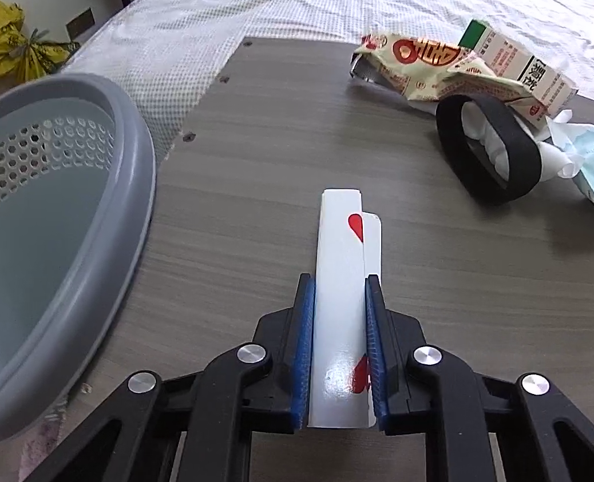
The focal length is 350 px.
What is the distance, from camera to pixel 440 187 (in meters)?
0.165

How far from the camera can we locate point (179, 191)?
0.570ft

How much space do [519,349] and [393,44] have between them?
0.173 meters

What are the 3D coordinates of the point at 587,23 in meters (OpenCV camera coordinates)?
(0.684, -0.508, 0.496)

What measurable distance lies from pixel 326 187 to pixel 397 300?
0.212ft

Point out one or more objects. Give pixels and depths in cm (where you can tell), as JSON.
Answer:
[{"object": "wooden table", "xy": [450, 303], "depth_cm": 13.6}, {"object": "black ring", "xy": [483, 148]}, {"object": "snack wrapper", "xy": [409, 58], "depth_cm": 17.5}, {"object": "milk carton", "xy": [518, 62], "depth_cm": 16.1}, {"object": "grey perforated basket", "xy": [10, 240]}]

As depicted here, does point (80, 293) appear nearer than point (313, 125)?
Yes

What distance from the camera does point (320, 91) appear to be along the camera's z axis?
20.6 cm

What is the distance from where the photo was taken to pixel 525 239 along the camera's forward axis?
0.481ft

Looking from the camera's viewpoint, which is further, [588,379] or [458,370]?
[588,379]

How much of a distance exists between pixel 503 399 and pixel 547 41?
0.645 meters

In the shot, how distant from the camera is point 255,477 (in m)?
0.108

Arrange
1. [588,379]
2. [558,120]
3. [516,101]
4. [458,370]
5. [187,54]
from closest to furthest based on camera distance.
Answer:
1. [458,370]
2. [588,379]
3. [516,101]
4. [558,120]
5. [187,54]

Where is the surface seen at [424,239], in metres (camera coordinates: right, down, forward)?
(0.058, 0.000, 0.152)

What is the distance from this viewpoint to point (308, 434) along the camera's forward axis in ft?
0.381

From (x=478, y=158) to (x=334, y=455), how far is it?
0.162 meters

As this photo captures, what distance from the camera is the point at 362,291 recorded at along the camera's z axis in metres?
0.115

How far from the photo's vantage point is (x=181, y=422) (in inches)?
2.81
